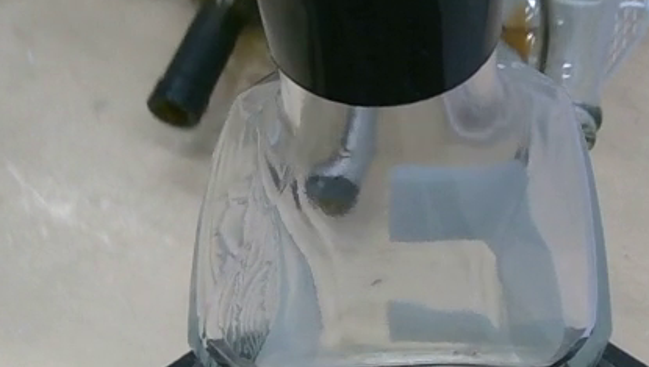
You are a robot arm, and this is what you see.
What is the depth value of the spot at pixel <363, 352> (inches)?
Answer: Approximately 3.7 in.
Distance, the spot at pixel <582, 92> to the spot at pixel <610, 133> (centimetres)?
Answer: Approximately 20.2 cm.
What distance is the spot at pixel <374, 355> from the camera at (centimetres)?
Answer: Approximately 9.4 cm.
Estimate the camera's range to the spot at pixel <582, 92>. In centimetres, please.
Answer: Approximately 28.0 cm.
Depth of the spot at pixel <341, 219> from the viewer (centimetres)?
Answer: Approximately 10.4 cm.
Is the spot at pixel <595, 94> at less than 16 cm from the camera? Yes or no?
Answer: No.
